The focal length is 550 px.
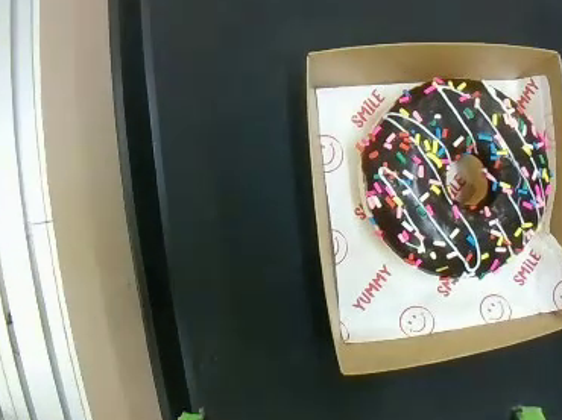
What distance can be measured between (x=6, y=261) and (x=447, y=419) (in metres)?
0.34

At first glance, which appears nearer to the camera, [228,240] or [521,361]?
[228,240]

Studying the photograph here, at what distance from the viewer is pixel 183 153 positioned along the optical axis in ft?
0.85

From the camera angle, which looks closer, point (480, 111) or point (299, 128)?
point (480, 111)

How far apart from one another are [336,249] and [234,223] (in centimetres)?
5.1

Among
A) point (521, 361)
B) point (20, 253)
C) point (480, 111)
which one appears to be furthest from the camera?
point (20, 253)

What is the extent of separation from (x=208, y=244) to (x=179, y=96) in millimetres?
73

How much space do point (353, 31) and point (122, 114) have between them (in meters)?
0.12

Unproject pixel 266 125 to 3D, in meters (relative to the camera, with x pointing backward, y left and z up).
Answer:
(-0.264, 0.007, 0.041)

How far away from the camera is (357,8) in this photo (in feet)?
0.87

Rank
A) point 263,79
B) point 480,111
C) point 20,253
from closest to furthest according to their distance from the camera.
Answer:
1. point 480,111
2. point 263,79
3. point 20,253

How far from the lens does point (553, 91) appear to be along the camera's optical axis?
0.845ft

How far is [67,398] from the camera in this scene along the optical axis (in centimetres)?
40.6

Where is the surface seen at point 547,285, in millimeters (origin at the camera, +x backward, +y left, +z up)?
(-266, -142, -39)

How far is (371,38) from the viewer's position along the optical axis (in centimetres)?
26.7

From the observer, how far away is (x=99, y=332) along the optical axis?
0.26 m

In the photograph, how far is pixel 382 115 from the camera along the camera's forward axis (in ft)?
0.83

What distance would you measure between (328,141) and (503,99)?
0.280 ft

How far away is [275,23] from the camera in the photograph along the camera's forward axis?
26.1 centimetres

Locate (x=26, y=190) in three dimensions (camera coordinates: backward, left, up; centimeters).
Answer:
(-39.3, 19.7, 1.8)

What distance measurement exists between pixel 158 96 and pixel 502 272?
0.19 metres

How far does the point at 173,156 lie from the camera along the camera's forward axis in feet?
0.85
